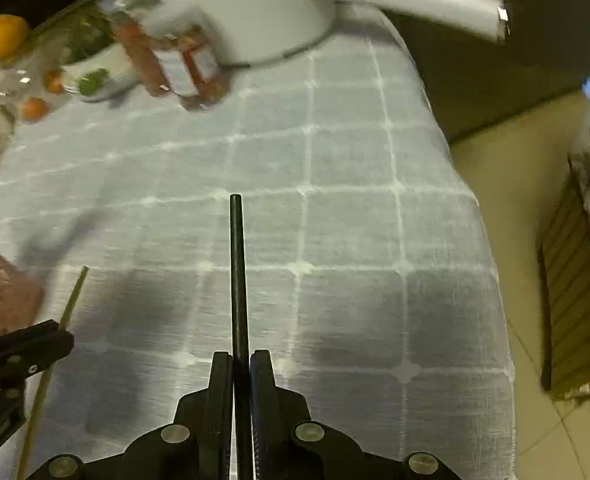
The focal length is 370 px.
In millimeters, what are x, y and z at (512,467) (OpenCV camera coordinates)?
(132, 124, 153)

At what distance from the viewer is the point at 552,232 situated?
1.513 ft

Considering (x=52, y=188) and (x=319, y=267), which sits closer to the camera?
(x=319, y=267)

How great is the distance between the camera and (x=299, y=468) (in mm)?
67

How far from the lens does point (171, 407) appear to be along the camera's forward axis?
208 mm

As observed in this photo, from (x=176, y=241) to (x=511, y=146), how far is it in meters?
0.724

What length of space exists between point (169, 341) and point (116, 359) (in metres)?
0.046

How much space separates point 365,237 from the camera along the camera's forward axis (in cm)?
25.5

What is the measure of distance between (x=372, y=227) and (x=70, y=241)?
0.274 metres

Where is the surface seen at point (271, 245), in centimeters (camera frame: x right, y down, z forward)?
(-1.7, 0.4, 26.4)

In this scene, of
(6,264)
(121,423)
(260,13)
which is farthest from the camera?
(260,13)

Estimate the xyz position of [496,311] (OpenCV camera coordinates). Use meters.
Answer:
(0.132, 0.043, 0.209)

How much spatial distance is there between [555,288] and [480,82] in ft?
1.290

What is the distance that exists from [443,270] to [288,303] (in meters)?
0.106

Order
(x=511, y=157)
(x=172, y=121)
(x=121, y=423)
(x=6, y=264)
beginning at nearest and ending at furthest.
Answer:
(x=121, y=423), (x=6, y=264), (x=172, y=121), (x=511, y=157)

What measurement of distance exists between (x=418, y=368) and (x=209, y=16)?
37.2 cm

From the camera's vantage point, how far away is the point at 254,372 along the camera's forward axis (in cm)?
10.3

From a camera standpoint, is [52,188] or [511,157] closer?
[52,188]

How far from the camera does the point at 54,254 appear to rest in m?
0.300

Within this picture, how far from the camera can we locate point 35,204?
0.347m

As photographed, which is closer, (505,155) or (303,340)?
(303,340)

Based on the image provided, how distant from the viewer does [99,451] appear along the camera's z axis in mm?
193

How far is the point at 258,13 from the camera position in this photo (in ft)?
1.092
